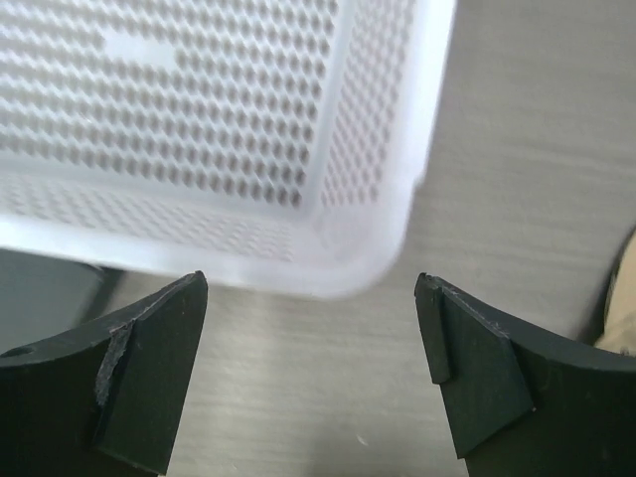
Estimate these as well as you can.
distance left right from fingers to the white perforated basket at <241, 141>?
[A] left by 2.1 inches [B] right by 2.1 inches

[A]

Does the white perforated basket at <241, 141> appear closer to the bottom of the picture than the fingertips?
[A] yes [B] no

[B]

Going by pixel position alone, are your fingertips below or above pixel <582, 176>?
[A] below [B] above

[A]

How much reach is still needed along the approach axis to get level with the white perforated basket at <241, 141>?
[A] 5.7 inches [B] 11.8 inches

[A]

